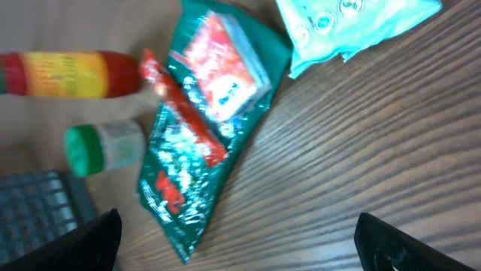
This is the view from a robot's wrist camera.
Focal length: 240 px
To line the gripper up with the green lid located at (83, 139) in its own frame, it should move 19 centimetres to the left and 5 centimetres down.
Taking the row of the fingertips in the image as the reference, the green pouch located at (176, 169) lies above it.
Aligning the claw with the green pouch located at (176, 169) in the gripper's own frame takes 8 centimetres to the left and 9 centimetres down.
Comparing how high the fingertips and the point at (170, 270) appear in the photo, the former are higher.
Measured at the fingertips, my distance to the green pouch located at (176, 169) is 21 centimetres.
